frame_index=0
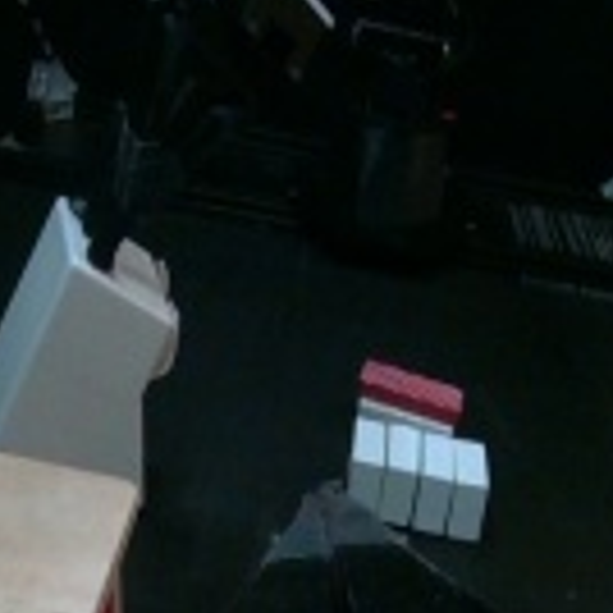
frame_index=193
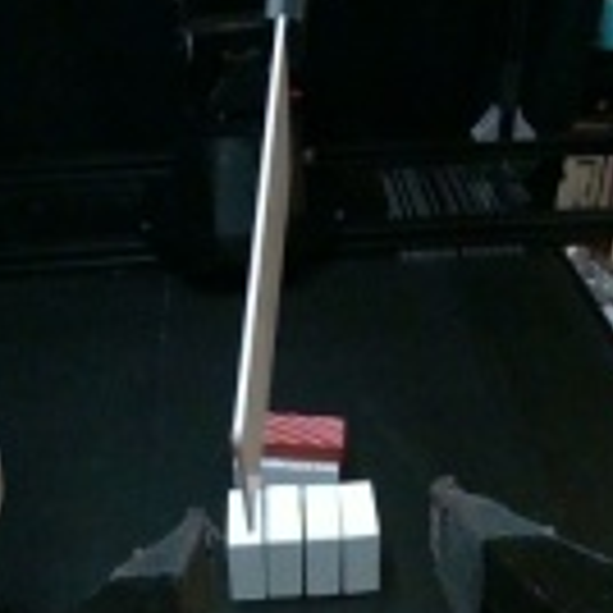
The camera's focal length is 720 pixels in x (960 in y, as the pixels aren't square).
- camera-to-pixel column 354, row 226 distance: 83.9 cm
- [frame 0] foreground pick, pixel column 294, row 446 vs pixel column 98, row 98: pixel column 294, row 446
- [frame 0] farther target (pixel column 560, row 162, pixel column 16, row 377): pixel column 560, row 162
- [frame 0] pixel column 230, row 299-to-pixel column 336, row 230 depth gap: 11.6 cm
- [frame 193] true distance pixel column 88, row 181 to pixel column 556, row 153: 60.2 cm
